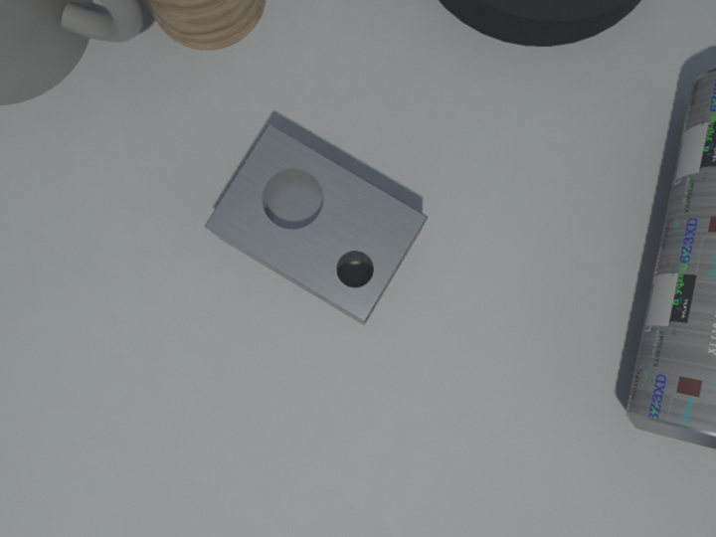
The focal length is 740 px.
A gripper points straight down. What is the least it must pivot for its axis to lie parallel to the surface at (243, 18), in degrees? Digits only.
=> 0
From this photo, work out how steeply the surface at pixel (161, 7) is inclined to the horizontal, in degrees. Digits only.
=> 90
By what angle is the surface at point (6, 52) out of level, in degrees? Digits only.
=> 89
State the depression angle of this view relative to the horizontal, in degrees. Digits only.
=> 84
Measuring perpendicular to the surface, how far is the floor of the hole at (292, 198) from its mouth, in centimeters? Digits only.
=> 1.2
